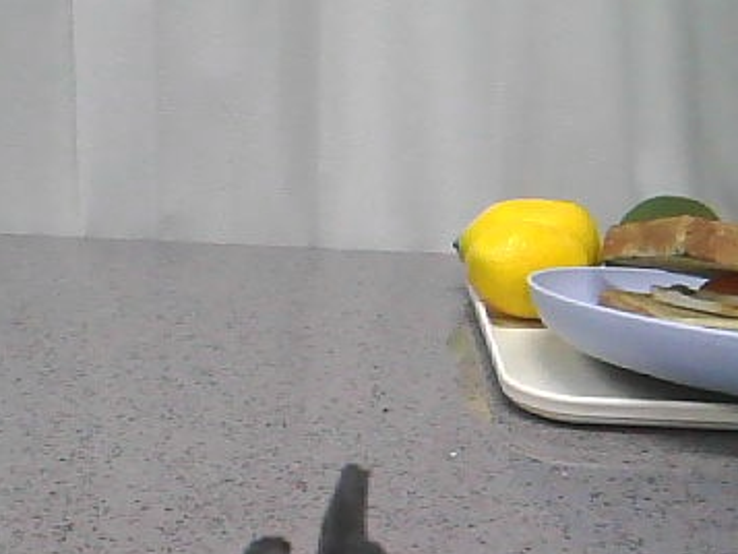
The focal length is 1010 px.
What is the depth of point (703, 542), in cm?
35.1
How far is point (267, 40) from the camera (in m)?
0.73
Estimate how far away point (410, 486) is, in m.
0.39
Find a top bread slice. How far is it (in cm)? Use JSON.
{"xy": [685, 242], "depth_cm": 45.5}
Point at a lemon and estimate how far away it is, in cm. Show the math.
Pixel: (511, 247)
Edge pixels: (479, 295), (550, 226)
Size in the image = sqrt((550 - 479)^2 + (295 - 226)^2) = 99 px
Actual size: about 5.8 cm
Distance from the camera = focal length * actual size / size in the image = 1010 * 5.8 / 99 = 59.2 cm
